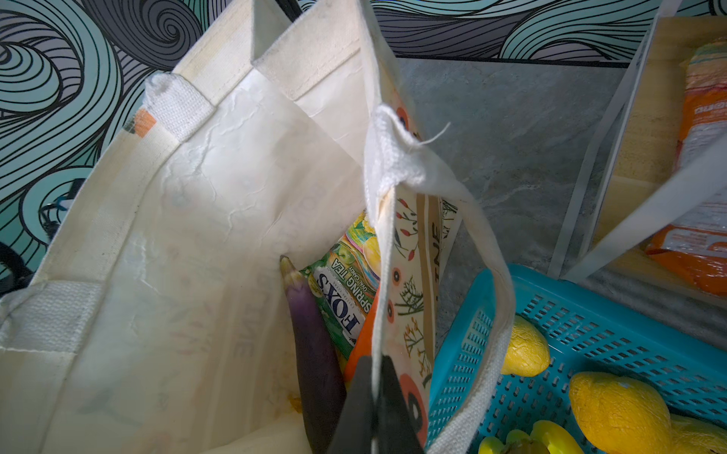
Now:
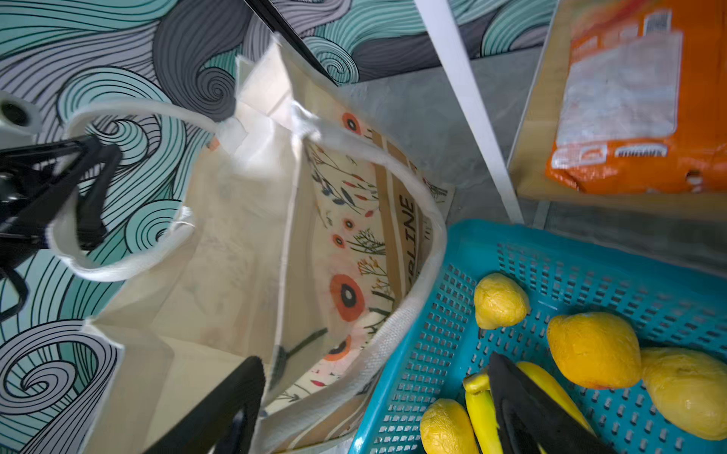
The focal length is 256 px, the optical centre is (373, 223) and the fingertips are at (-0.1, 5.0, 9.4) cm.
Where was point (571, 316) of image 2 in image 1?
[601, 379]
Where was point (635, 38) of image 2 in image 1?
out of view
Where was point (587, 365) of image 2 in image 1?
[624, 440]
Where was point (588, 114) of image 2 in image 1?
[723, 198]
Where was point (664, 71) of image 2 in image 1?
out of view
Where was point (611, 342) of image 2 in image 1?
[652, 420]
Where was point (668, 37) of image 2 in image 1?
out of view
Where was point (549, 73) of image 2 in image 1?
[644, 122]
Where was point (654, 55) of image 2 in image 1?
out of view
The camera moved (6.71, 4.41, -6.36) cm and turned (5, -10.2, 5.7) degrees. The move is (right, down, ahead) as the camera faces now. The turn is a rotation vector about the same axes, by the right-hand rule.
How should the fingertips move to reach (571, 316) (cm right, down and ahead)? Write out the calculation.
Match in image 1: (601, 379)
Lens distortion: small
With the camera's turn undone = (601, 379) rotated by (-5, 10.2, -5.7) degrees = (742, 418)
Parallax in x = 742 - 571 = 171 px
Pixels from centre = 742 - 373 = 369 px
Depth = (focal length * move right - pixels from centre * move ahead) / parallax = (256 * 6.71 - 369 * (-6.36)) / 171 = (1717.76 - (-2346.84)) / 171 = 4064.6 / 171 = 23.8 cm
Right of the camera: about 18.4 cm
Down from the camera: about 8.1 cm
From the fingertips = (right, down, depth) - fingertips = (18.4, 8.1, 23.8) - (-0.1, 5.0, 9.4) = (18.5, 3.1, 14.4) cm
Would the fingertips close on that exact spot? no
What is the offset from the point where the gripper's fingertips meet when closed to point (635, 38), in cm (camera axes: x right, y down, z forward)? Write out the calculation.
Match in image 1: out of view, so can't triangulate
Depth by eye: about 15.9 cm
Right of the camera: about 16.3 cm
Down from the camera: about -10.9 cm
From the fingertips = (right, down, depth) - fingertips = (16.3, -10.9, 15.9) - (-0.1, 5.0, 9.4) = (16.4, -15.9, 6.5) cm
Would the fingertips close on that exact spot? no
